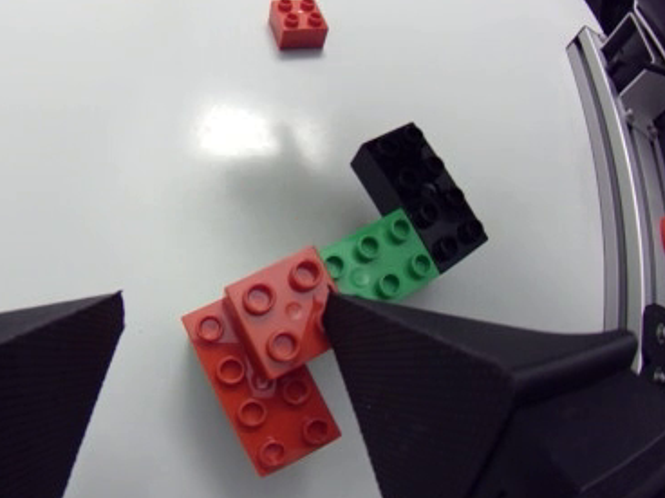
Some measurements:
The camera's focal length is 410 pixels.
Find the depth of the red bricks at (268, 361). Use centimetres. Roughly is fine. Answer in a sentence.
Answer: The red bricks at (268, 361) appears at a camera distance of 12 cm.
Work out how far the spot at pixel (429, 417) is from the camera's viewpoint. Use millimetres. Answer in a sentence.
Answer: Relative to the camera, the spot at pixel (429, 417) sits at a depth of 75 mm.
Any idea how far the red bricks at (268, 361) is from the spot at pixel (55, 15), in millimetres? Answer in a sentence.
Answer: The distance of the red bricks at (268, 361) from the spot at pixel (55, 15) is about 279 mm.
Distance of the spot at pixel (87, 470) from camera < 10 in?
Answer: Yes.
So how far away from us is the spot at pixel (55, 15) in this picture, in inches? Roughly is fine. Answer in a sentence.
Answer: Relative to the camera, the spot at pixel (55, 15) sits at a depth of 8 in.
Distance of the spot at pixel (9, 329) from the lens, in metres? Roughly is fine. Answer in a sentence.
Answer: The spot at pixel (9, 329) is at a depth of 0.06 m.
